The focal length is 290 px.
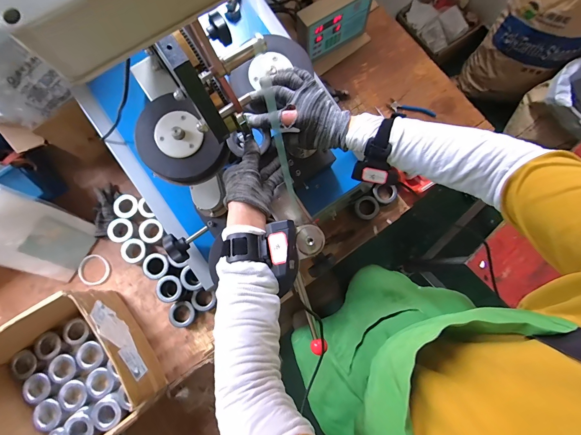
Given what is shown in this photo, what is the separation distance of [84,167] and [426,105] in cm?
106.4

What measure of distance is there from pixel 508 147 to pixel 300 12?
27.27 inches

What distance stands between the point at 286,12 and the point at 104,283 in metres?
1.000

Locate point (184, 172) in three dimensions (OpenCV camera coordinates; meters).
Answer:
(-0.160, -0.068, 0.441)

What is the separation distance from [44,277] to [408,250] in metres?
1.479

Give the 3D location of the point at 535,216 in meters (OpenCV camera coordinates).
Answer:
(0.247, -0.001, 0.295)

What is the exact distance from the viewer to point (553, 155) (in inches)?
12.45

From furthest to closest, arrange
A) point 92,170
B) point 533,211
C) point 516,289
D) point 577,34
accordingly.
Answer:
point 577,34 → point 92,170 → point 516,289 → point 533,211

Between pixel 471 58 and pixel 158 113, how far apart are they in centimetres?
167.7

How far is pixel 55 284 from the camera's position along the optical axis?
823 millimetres

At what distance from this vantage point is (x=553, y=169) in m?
0.301

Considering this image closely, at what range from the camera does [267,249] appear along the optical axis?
1.211ft

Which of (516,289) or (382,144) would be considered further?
(516,289)

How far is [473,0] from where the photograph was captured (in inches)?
59.05

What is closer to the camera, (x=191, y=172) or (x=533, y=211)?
(x=533, y=211)

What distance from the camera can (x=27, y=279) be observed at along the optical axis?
0.822 metres

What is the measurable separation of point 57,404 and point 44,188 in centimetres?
53.9

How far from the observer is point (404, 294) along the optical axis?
2.011 ft

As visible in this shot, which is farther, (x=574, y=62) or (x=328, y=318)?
(x=574, y=62)

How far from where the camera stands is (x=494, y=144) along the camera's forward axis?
1.132ft

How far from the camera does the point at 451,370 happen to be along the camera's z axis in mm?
273

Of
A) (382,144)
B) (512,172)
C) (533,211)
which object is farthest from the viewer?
(382,144)

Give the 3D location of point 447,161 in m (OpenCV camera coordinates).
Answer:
(0.204, -0.072, 0.379)
